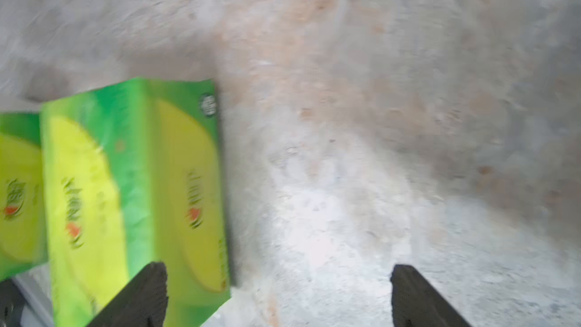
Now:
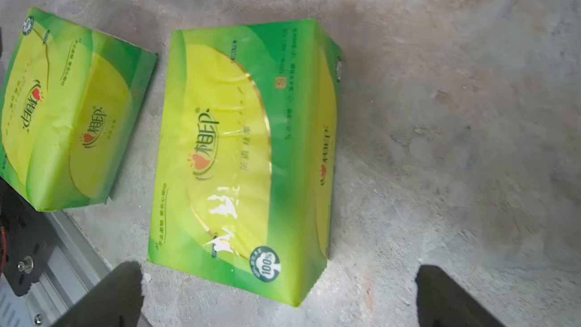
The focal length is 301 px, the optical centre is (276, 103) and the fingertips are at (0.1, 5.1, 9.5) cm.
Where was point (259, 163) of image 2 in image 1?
[114, 226]
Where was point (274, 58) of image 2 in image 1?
[112, 122]
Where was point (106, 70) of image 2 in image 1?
[10, 144]
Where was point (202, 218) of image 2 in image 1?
[81, 284]
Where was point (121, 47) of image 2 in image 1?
[21, 117]
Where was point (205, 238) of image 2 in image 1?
[86, 303]
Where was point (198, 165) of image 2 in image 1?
[72, 234]
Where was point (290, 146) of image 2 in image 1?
[135, 205]
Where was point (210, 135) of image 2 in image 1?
[76, 203]
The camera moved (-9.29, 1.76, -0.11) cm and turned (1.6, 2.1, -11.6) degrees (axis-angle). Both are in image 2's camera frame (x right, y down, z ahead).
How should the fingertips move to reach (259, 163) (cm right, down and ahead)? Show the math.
Match in image 1: (114, 226)
Lens distortion: small
Corrected for the turn = (114, 226) rotated by (-1.6, -2.1, 11.6) degrees = (75, 201)
Disparity in x = 75 - 259 = -184 px
Pixels from centre = 75 - 276 = -201 px
Depth = (focal length * move right - pixels from centre * move ahead) / disparity = (301 * (-9.29) - (-201) * (-0.11)) / (-184) = (-2796.29 - 22.11) / (-184) = -2818.4 / (-184) = 15.3 cm
Right of the camera ≈ -0.9 cm
Down from the camera ≈ 2.9 cm
From the fingertips = (right, down, depth) - fingertips = (-0.9, 2.9, 15.3) - (0.1, 5.1, 9.5) = (-1.0, -2.2, 5.8) cm
Would the fingertips close on that exact spot? no
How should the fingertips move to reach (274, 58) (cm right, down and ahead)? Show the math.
Match in image 1: (112, 122)
Lens distortion: small
Corrected for the turn = (112, 122) rotated by (-1.6, -2.1, 11.6) degrees = (96, 96)
Disparity in x = 96 - 274 = -178 px
Pixels from centre = 96 - 276 = -180 px
Depth = (focal length * move right - pixels from centre * move ahead) / disparity = (301 * (-9.29) - (-180) * (-0.11)) / (-178) = (-2796.29 - 19.8) / (-178) = -2816.09 / (-178) = 15.8 cm
Right of the camera ≈ -0.1 cm
Down from the camera ≈ -2.2 cm
From the fingertips = (right, down, depth) - fingertips = (-0.1, -2.2, 15.8) - (0.1, 5.1, 9.5) = (-0.2, -7.3, 6.3) cm
Would the fingertips close on that exact spot? no
